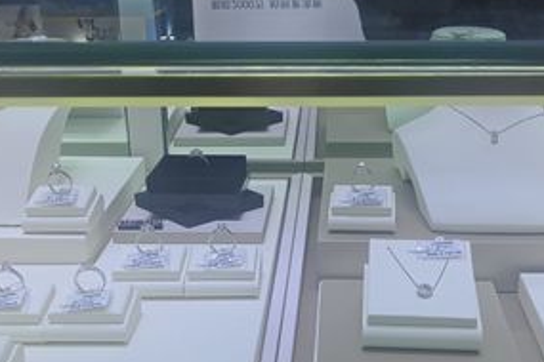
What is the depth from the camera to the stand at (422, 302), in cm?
61.2
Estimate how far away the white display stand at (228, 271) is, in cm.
73.9
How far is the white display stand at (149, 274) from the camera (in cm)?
68.7
